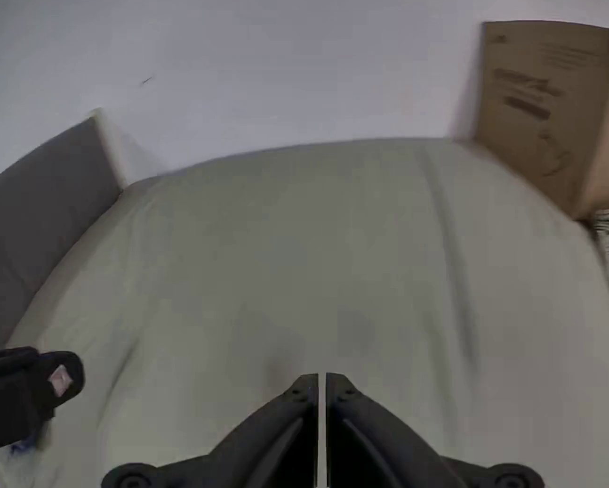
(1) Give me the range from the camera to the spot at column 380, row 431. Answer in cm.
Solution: 6.1 cm.
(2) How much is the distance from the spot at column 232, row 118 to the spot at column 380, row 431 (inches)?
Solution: 41.1 in.
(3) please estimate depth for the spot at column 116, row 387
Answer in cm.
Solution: 28.1 cm.
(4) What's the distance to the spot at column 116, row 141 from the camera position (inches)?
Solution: 36.6 in.
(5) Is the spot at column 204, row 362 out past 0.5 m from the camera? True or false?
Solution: False.
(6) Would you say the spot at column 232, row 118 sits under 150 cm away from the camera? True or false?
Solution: True.
